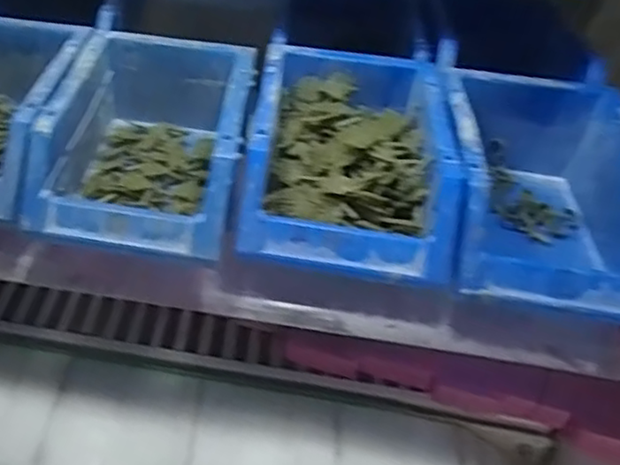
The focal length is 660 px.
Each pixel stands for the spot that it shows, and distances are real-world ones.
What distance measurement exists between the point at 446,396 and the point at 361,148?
0.197 meters

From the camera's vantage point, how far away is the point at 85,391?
17.66 inches

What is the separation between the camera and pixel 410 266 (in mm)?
401

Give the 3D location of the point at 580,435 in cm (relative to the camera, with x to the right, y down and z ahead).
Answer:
(17.6, 13.5, 50.2)

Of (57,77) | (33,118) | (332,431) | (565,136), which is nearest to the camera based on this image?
(33,118)

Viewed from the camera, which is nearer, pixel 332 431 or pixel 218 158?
pixel 218 158

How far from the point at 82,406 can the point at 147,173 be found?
0.165 metres

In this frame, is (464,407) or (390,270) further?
(464,407)

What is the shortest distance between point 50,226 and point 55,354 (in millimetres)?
137

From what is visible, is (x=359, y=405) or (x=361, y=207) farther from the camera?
(x=359, y=405)

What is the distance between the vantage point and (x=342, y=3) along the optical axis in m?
0.594

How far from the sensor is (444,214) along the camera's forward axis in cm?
40.3

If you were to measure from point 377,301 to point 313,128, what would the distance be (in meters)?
0.120

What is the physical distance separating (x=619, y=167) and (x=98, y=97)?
354 millimetres

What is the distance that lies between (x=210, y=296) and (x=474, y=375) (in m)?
0.204

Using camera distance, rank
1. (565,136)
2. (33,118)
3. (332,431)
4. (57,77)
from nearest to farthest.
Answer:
(33,118) → (57,77) → (332,431) → (565,136)

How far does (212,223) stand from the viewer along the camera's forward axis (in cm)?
38.0

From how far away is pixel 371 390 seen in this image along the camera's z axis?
1.655 ft

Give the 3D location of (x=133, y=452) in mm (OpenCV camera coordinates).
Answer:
(-114, 140, 421)

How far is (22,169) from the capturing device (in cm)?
37.0

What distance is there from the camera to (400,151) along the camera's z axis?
1.456 ft

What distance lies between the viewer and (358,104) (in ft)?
1.647

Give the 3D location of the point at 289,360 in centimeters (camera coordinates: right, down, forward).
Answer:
(-1.8, 9.5, 51.0)
